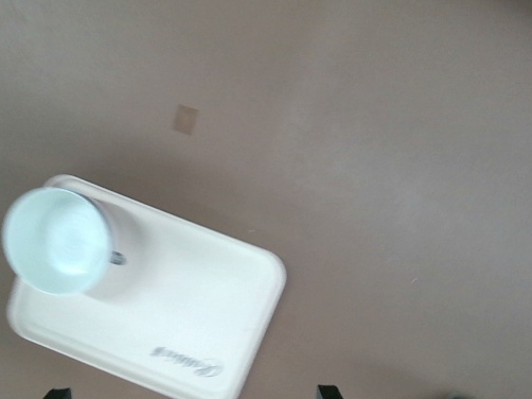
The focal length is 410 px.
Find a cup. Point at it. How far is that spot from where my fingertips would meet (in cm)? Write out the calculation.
Where the fingertips would meet: pixel (196, 394), depth ~ 16.4 cm
Cup: pixel (57, 235), depth ~ 48.3 cm
Forward = object depth - fingertip depth = 48.3 - 16.4 = 31.9 cm
Right of the fingertips ~ -18.4 cm
Down from the fingertips ~ -6.7 cm
Total distance = sqrt(forward**2 + right**2 + down**2) = sqrt(31.9**2 + (-18.4)**2 + (-6.7)**2) = 37.4 cm
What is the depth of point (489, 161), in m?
0.451
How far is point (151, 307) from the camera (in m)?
0.512
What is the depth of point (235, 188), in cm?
47.8
